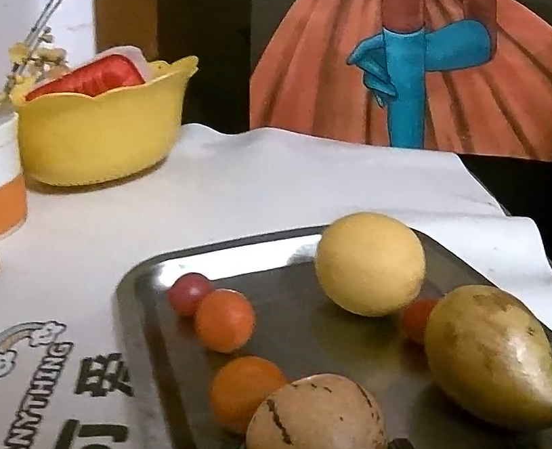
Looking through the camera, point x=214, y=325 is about twenty-three centimetres away.
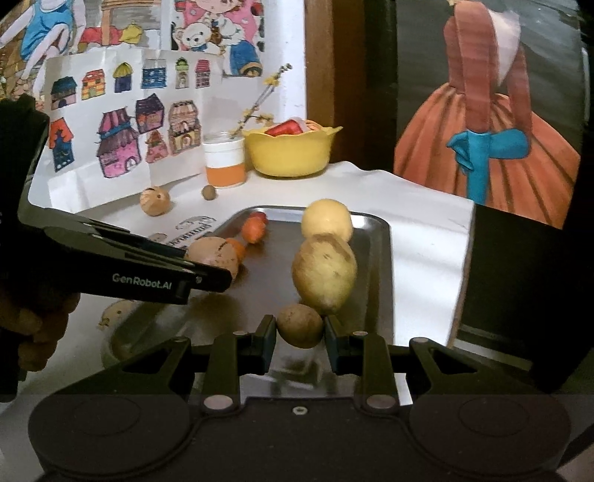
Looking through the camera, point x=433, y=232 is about thirty-three centimetres away.
